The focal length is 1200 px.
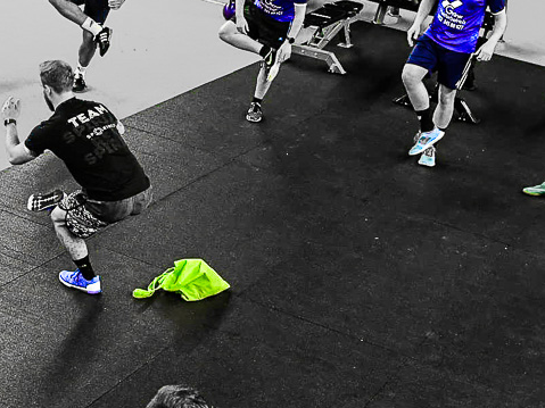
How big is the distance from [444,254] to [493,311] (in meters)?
0.83

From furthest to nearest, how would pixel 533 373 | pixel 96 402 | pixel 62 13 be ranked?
pixel 62 13
pixel 533 373
pixel 96 402

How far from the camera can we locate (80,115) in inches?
261

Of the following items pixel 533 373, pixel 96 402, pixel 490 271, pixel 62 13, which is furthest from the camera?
pixel 62 13

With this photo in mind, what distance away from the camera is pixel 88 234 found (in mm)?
6987

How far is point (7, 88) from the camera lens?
10303 mm

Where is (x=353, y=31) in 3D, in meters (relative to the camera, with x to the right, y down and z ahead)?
(0.88, -1.95, 13.95)

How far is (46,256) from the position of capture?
7379 mm

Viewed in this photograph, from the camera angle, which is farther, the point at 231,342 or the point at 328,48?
the point at 328,48

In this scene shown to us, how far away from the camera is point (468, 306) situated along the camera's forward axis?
765 cm

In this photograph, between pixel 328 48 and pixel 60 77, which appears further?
pixel 328 48

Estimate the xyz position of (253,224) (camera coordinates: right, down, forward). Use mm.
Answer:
(-139, 142, 8334)

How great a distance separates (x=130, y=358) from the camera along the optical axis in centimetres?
636

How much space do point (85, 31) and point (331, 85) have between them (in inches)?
105

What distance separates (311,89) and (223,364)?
5.55 metres

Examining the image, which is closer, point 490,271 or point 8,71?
point 490,271

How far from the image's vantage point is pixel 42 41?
11.7 metres

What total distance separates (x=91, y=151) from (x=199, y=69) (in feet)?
16.6

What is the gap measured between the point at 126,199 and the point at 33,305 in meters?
0.81

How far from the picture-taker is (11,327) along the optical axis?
21.1 feet

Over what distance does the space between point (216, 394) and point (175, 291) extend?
1.09 m

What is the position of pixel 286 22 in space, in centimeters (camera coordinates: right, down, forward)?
(10, -154, 1039)

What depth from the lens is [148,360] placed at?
637 cm
